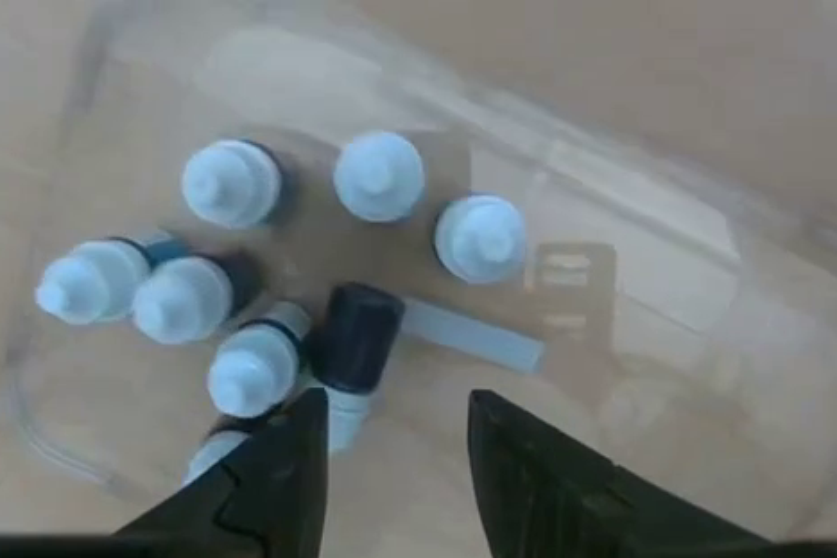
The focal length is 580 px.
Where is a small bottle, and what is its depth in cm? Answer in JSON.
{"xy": [379, 173], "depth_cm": 10.5}
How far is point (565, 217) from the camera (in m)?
0.146
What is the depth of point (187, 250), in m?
0.154
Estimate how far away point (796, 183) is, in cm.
13.9
